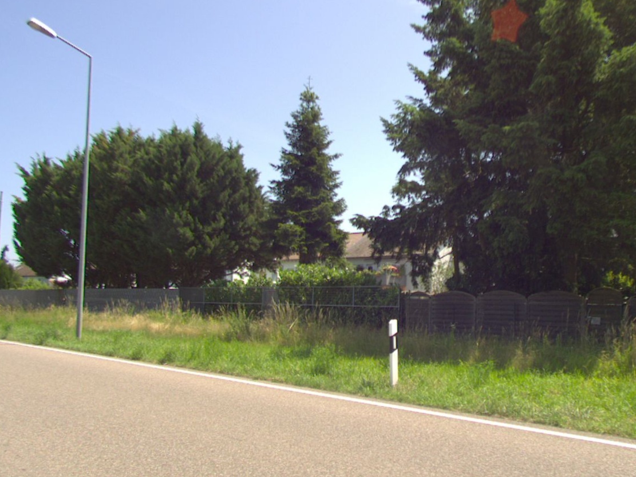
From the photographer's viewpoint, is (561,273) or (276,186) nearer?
(561,273)

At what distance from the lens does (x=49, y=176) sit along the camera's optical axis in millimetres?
37327

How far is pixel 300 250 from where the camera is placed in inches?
1151

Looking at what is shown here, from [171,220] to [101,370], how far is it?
18.9 meters

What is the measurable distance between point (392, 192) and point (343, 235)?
8.56 meters

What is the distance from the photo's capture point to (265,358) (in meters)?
12.1

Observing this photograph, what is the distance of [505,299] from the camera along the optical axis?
18.3 meters

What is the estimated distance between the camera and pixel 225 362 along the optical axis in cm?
1195

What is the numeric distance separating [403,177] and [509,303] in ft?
18.6

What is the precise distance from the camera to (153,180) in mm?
31189

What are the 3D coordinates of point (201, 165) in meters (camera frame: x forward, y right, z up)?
(31.29, -6.07, 3.71)

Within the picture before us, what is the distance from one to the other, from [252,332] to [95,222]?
1804 centimetres

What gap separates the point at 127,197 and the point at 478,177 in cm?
2019

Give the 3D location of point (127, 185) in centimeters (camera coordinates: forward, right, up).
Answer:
(3113, -983, 266)

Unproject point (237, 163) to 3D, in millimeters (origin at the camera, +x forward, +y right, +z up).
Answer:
(32421, -4348, 3988)

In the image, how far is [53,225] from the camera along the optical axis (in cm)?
3622

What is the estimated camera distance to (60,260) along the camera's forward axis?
36.0 m

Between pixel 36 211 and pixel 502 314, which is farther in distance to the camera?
pixel 36 211

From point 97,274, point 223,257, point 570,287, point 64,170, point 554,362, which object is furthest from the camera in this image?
point 97,274

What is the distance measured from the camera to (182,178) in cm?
3050

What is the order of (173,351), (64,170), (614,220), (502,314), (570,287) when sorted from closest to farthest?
(614,220) → (173,351) → (570,287) → (502,314) → (64,170)

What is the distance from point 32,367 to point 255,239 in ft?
80.7

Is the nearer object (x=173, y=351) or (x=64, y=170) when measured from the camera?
(x=173, y=351)
